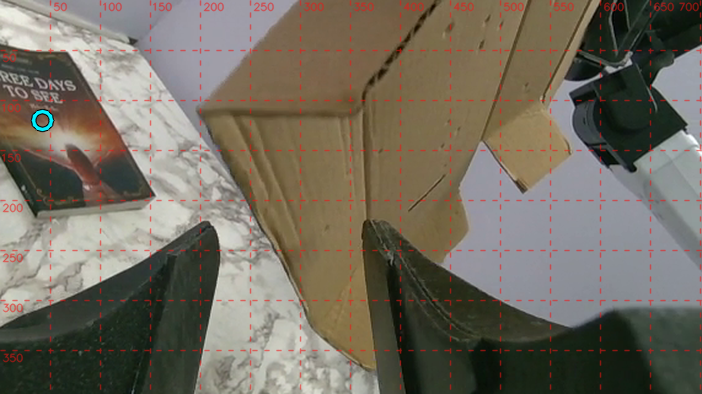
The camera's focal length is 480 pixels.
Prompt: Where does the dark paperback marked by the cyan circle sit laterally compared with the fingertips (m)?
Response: Estimate: 0.254 meters to the left.

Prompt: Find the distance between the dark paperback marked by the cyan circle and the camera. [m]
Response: I'd say 0.466 meters.

